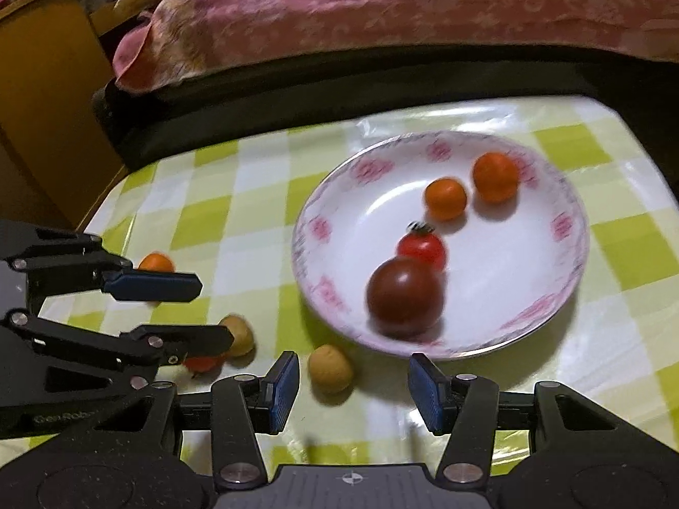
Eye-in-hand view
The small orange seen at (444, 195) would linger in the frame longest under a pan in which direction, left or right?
Right
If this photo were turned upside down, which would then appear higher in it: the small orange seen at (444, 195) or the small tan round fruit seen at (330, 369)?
The small tan round fruit
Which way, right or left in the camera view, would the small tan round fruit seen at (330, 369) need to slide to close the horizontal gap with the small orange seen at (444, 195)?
Right
